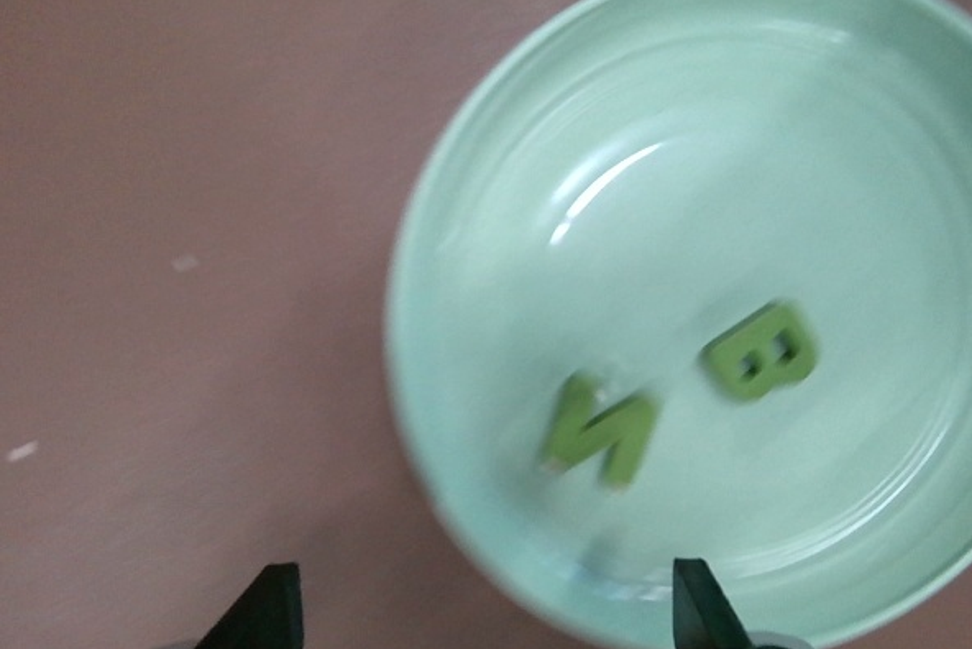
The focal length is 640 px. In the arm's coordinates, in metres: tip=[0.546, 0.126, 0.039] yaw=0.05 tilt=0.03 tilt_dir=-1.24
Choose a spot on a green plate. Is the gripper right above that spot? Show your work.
Green plate: at (742, 132)
Where the gripper would land: (490, 538)
Offset right in the image ≈ 0.076 m
Offset up in the image ≈ 0.116 m
Image right, in the arm's axes = (cos(yaw), sin(yaw)) = (cos(0.05), sin(0.05)) = (0.999, 0.050)
Image up, in the arm's axes = (-sin(yaw), cos(yaw)) = (-0.050, 0.999)
Move = offset right × image right + offset up × image up = 0.076 × (0.999, 0.050) + 0.116 × (-0.050, 0.999) = (0.070, 0.120) m
Goal = tip + move = (0.546, 0.126) + (0.070, 0.120) = (0.616, 0.246) m
Distance to move = √(0.070² + 0.120²) = 0.139 m
Lined up (within 0.02 m)? 0.139 ≥ 0.02, so no
